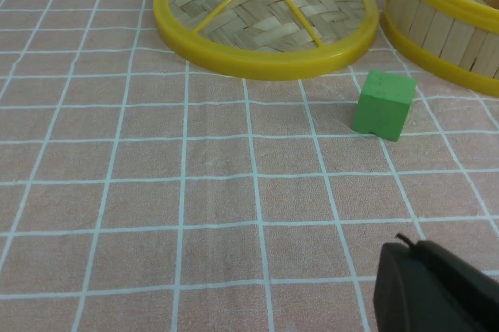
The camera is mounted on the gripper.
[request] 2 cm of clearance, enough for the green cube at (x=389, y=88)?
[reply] nope
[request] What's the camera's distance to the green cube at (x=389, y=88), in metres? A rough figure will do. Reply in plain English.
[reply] The green cube at (x=389, y=88) has a depth from the camera of 0.30 m.
